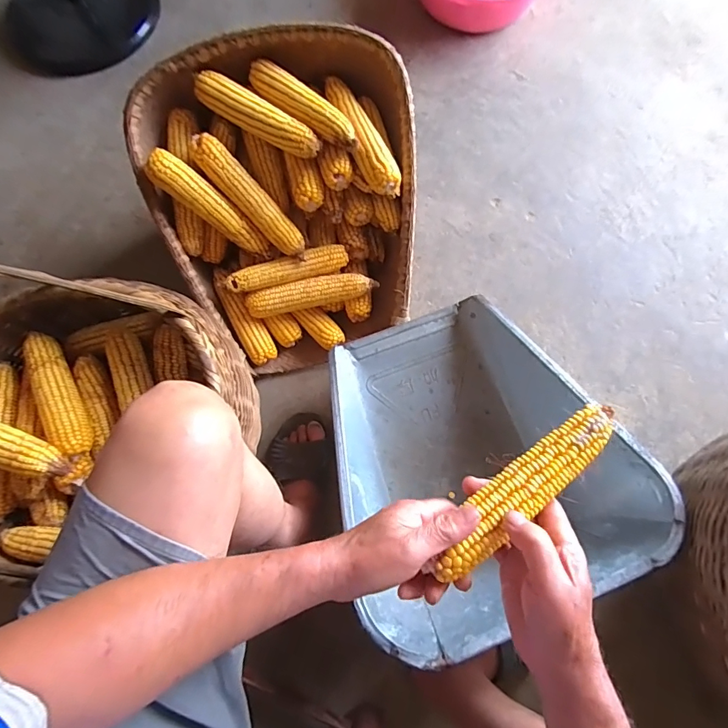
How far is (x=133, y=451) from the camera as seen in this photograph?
0.327 metres

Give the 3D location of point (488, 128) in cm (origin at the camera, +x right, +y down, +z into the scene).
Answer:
(28.2, -53.3, 97.2)

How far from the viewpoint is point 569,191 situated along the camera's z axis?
0.927 m

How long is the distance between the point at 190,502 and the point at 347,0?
124.6 cm

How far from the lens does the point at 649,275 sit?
88.1cm

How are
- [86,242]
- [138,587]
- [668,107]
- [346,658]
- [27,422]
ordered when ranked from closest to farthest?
[138,587], [27,422], [346,658], [86,242], [668,107]

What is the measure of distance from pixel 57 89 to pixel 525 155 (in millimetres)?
1036

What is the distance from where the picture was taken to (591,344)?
84.6 centimetres

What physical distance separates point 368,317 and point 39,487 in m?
0.565

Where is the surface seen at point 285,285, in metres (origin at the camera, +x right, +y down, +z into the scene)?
(-0.138, -0.137, 0.751)

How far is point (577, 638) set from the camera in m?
0.300

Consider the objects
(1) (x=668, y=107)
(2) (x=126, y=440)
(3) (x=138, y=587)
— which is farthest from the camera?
(1) (x=668, y=107)

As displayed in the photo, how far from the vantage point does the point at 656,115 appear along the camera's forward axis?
977 millimetres

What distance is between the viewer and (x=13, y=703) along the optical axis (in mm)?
236

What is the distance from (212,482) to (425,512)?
180 millimetres

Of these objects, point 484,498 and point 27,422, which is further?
point 27,422

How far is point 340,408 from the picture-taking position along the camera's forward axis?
0.674 m

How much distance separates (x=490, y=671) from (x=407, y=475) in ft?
1.011

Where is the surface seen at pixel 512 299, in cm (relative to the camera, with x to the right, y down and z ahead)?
(29.7, -13.0, 86.1)

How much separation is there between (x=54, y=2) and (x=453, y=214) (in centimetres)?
99.7

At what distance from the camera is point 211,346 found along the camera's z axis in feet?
1.809

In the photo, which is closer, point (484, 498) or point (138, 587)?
point (138, 587)

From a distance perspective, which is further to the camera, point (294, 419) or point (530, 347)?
point (294, 419)
